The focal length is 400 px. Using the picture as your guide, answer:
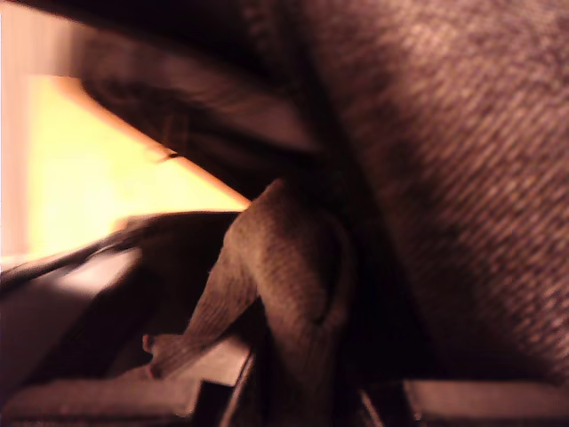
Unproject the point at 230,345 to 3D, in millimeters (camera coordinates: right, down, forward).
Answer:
(-14, 29, 91)

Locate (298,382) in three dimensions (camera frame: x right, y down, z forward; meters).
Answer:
(0.002, 0.037, 0.089)

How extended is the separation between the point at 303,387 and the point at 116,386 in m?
0.045

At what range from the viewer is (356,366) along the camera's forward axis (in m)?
0.083

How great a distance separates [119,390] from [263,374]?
44 mm

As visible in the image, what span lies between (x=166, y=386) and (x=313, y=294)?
42mm

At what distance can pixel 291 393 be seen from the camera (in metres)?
0.091

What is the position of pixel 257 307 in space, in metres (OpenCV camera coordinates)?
(-0.009, 0.025, 0.110)

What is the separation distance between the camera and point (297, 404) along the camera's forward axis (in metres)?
0.091

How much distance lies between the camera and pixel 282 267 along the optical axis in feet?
0.305

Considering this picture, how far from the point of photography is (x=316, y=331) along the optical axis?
9.4cm

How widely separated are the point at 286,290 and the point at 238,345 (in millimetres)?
16

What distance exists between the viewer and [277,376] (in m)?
0.091

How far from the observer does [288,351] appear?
9.0 centimetres

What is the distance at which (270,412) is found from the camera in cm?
9.3

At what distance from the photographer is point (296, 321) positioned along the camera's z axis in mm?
90

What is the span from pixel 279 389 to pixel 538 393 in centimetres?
5.4
